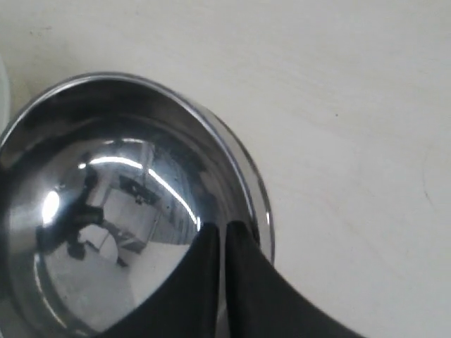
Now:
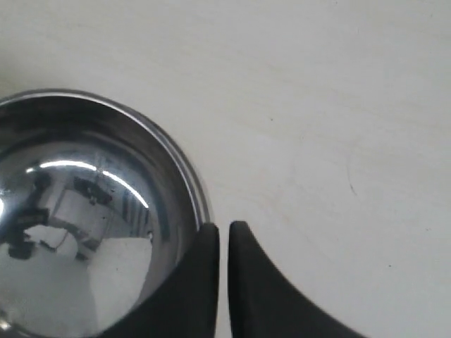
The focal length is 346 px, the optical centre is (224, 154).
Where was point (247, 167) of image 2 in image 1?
[307, 167]
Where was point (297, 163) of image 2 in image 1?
[363, 164]
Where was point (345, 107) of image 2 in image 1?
[422, 103]
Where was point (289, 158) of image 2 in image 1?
[354, 159]
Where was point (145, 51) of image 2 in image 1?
[201, 40]
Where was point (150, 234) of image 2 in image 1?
hidden
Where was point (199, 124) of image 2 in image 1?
[256, 119]
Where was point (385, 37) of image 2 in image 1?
out of view
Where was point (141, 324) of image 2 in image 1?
on the gripper
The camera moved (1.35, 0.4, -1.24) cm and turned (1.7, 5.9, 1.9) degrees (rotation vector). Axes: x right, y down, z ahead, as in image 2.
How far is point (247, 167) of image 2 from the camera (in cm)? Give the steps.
Match in image 1: (307, 167)
Lens distortion: small
Without the rotation = (307, 167) rotated by (-1.7, -5.9, -1.9) degrees = (271, 175)
Shift in x = 271 - 247 = 24 px
Pixels from centre = 271 - 224 = 47 px
Depth = (focal length · move right - pixels from centre · move ahead) / shift = (346 · 1.35 - 47 · (-1.24)) / 24 = (467.1 - (-58.28)) / 24 = 525.38 / 24 = 21.9 cm
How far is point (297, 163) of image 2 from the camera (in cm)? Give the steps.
Match in image 1: (363, 164)
Lens distortion: small
Without the rotation = (363, 164) rotated by (-1.7, -5.9, -1.9) degrees = (324, 170)
Shift in x = 324 - 297 = 27 px
Pixels from centre = 324 - 224 = 100 px
Depth = (focal length · move right - pixels from centre · move ahead) / shift = (346 · 1.35 - 100 · (-1.24)) / 27 = (467.1 - (-124)) / 27 = 591.1 / 27 = 21.9 cm
